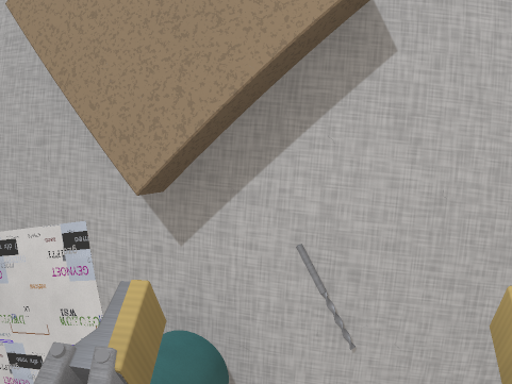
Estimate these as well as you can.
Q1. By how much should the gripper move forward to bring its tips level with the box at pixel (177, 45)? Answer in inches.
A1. Roughly 3.8 inches ahead of the tips.

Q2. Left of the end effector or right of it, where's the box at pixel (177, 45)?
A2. Confirmed: left.

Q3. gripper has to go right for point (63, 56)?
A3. No.

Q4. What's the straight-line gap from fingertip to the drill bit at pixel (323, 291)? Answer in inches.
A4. About 2.7 inches straight-line.

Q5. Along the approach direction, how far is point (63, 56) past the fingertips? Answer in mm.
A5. Something like 105 millimeters.

